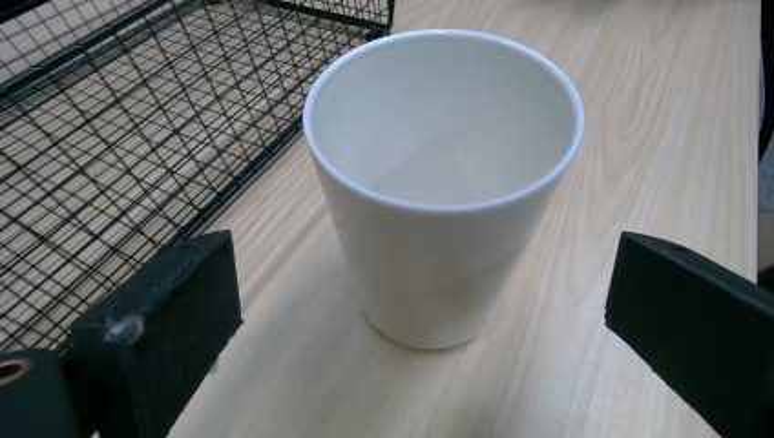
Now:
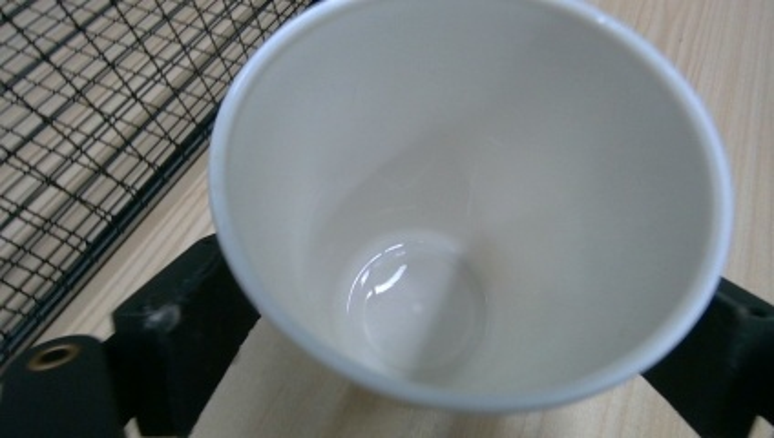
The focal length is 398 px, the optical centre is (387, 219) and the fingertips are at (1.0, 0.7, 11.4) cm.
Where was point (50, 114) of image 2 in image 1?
[159, 140]
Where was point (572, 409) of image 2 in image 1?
[552, 359]
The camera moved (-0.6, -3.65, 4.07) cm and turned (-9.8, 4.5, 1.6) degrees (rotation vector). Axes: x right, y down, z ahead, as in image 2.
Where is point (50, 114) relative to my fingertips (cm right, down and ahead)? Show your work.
Same point in image 1: (159, 140)
Lens distortion: small
With the camera's turn undone = (159, 140) rotated by (9.8, -4.5, -1.6) degrees = (99, 67)
Disparity in x = 99 - 50 = 49 px
Pixels from centre = 99 - 387 = -288 px
Depth = (focal length * move right - pixels from centre * move ahead) / disparity = (398 * (-0.6) - (-288) * 4.07) / 49 = (-238.8 - (-1172.16)) / 49 = 933.36 / 49 = 19.0 cm
Right of the camera ≈ -16.3 cm
Down from the camera ≈ -5.1 cm
From the fingertips = (right, down, depth) - fingertips = (-16.3, -5.1, 19.0) - (1.0, 0.7, 11.4) = (-17.3, -5.8, 7.6) cm
Between the fingers? no
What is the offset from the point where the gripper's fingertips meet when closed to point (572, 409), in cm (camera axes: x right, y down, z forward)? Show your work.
Same point in image 1: (552, 359)
Lens distortion: small
With the camera's turn undone = (552, 359) rotated by (9.8, -4.5, -1.6) degrees = (513, 280)
Disparity in y = 280 - 409 = -129 px
Pixels from centre = 280 - 219 = 61 px
Depth = (focal length * move down - pixels from centre * move ahead) / disparity = (398 * (-3.65) - 61 * 4.07) / (-129) = (-1452.7 - 248.27) / (-129) = -1700.97 / (-129) = 13.2 cm
Right of the camera = (x - centre x) * depth / focal length = (572 - 387) * 13.2 / 398 = 6.1 cm
Down from the camera = (y - centre y) * depth / focal length = (409 - 219) * 13.2 / 398 = 6.3 cm
From the fingertips = (right, down, depth) - fingertips = (6.1, 6.3, 13.2) - (1.0, 0.7, 11.4) = (5.1, 5.6, 1.8) cm
Between the fingers? no
